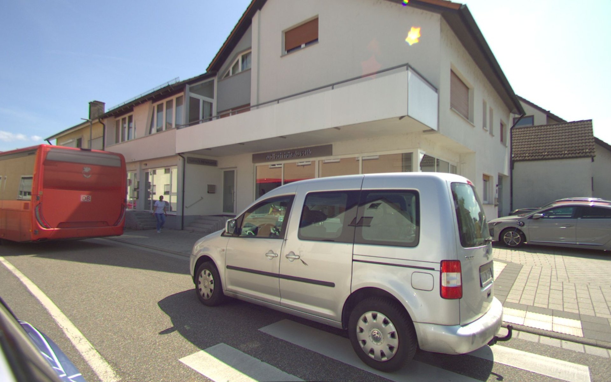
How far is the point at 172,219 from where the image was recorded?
15.5 m

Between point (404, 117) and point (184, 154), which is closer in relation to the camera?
point (404, 117)

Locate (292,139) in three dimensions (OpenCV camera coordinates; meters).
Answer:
(-0.28, -1.70, 11.12)

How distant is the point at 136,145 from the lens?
17.5m

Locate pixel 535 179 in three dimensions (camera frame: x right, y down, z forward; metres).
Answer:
(13.52, -0.61, 18.27)

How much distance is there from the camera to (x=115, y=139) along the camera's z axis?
2086 centimetres

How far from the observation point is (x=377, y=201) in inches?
120

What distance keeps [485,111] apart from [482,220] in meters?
14.0

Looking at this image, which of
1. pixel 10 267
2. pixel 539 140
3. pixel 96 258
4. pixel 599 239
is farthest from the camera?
pixel 539 140

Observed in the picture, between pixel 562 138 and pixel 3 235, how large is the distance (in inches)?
1039

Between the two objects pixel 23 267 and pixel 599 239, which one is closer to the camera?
pixel 23 267

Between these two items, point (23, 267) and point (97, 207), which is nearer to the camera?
point (23, 267)

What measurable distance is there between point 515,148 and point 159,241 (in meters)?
20.7

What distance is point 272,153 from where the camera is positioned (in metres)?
13.6

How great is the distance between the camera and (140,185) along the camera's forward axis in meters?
17.8

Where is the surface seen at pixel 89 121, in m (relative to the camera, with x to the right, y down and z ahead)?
(-13.63, -4.29, 20.46)

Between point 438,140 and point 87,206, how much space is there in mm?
11038

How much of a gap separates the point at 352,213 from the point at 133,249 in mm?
8902

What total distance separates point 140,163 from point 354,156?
12.8 m

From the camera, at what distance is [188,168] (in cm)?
1512

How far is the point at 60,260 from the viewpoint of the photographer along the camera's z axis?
7.82m

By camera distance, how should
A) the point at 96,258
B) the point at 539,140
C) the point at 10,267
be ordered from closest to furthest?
the point at 10,267
the point at 96,258
the point at 539,140

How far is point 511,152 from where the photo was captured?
18833 mm
